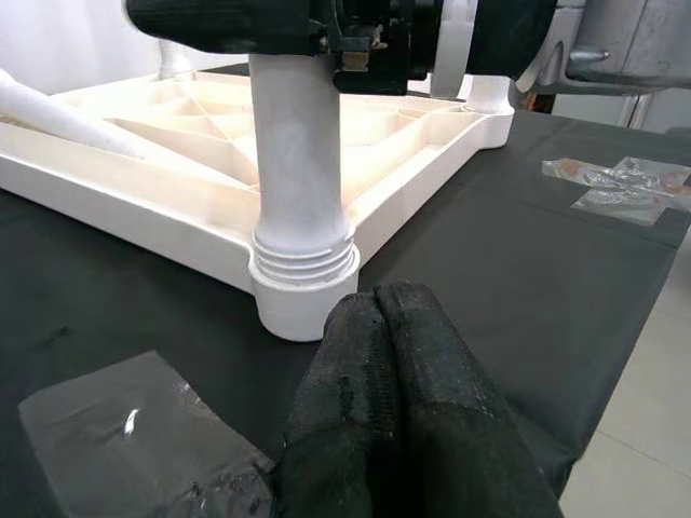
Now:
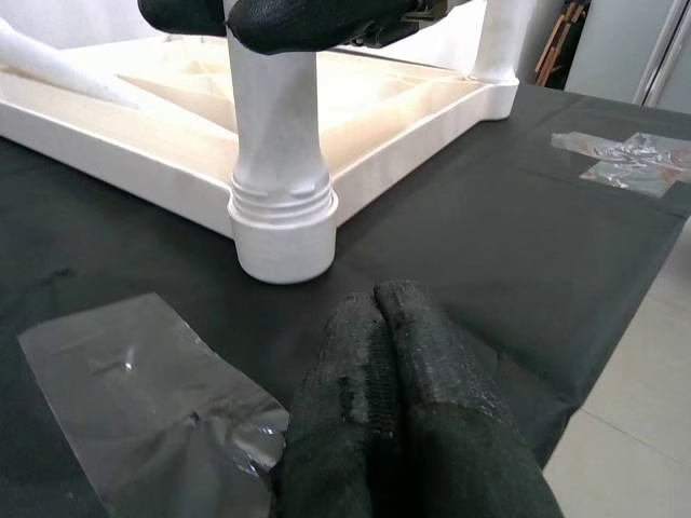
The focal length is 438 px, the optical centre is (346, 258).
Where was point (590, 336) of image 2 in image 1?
[588, 381]
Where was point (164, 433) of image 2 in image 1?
[166, 507]
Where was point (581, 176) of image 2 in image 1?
[573, 206]
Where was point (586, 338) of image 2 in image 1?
[585, 383]
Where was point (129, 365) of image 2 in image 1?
[128, 432]
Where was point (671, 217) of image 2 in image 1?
[663, 247]
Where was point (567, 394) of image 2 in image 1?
[567, 445]
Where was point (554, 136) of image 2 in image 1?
[545, 163]
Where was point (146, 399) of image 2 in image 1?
[147, 470]
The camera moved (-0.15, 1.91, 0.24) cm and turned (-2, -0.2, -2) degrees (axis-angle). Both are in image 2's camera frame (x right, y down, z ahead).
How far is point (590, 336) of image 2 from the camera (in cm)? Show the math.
In image 1: (588, 381)
Lens distortion: small
Corrected for the turn = (588, 381) rotated by (2, 0.2, 2) degrees = (584, 373)
Shift in y = 373 - 336 = 37 px
Pixels from centre = 373 - 258 = 115 px
Depth = (focal length * move down - pixels from centre * move ahead) / shift = (438 * 1.91 - 115 * 0.24) / 37 = (836.58 - 27.6) / 37 = 808.98 / 37 = 21.9 cm
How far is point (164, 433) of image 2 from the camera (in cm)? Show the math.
In image 1: (166, 507)
Lens distortion: small
Corrected for the turn = (166, 507) rotated by (2, 0.2, 2) degrees = (163, 481)
Shift in y = 481 - 433 = 48 px
Pixels from centre = 481 - 258 = 223 px
Depth = (focal length * move down - pixels from centre * move ahead) / shift = (438 * 1.91 - 223 * 0.24) / 48 = (836.58 - 53.52) / 48 = 783.06 / 48 = 16.3 cm
